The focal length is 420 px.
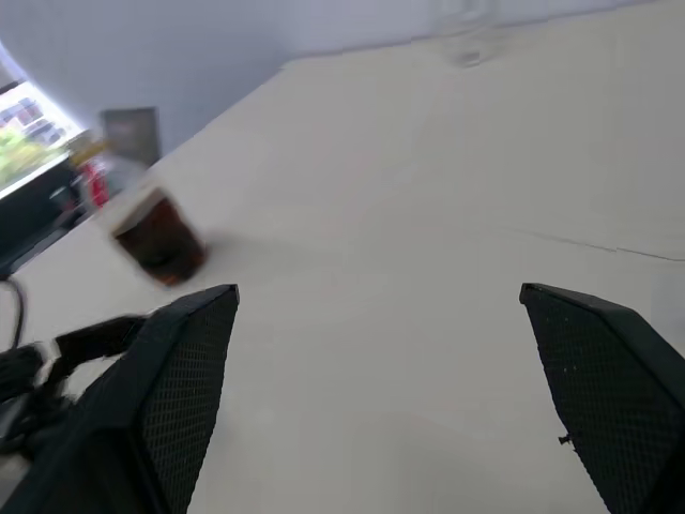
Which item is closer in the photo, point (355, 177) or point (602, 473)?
point (602, 473)

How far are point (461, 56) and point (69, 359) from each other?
570 mm

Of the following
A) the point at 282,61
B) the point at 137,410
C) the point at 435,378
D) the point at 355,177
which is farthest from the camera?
the point at 282,61

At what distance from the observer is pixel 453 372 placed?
250 millimetres

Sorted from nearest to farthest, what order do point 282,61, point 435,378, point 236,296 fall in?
1. point 236,296
2. point 435,378
3. point 282,61

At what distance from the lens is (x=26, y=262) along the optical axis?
24.23 inches

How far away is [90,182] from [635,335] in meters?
0.406

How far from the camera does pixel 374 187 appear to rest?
0.429 metres

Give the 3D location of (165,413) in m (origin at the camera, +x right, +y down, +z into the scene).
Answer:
(-0.025, 0.023, 0.063)

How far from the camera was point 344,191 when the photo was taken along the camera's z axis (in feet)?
1.458

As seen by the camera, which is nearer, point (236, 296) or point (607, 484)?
point (607, 484)

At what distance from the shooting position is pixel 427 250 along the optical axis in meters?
0.333

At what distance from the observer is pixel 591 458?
7.5 centimetres

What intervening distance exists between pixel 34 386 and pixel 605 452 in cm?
29.9

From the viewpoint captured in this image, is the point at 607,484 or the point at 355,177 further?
the point at 355,177

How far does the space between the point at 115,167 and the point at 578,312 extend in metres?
0.391

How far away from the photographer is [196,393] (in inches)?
2.92

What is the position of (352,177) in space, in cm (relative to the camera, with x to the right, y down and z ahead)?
(1.9, -8.7, 45.8)

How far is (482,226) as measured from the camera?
0.331m

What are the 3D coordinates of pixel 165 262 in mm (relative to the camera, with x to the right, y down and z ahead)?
(-168, 5, 416)

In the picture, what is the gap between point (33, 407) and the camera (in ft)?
0.818

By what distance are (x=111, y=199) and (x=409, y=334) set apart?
0.282 meters
